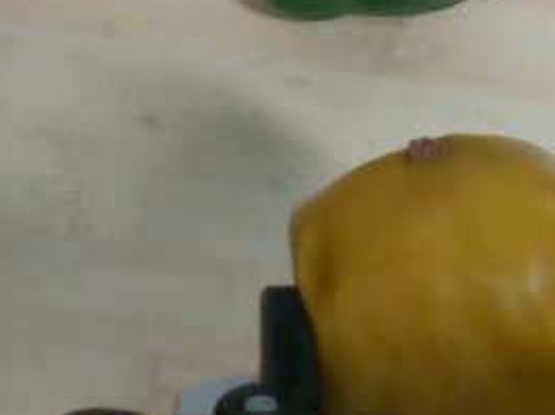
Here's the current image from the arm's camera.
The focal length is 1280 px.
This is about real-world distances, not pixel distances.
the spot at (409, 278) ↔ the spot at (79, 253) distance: 13 centimetres
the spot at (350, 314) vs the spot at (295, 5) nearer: The spot at (350, 314)
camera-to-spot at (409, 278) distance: 18 centimetres
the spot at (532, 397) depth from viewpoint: 17 centimetres
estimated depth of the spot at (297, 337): 18 centimetres
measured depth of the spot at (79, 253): 29 centimetres
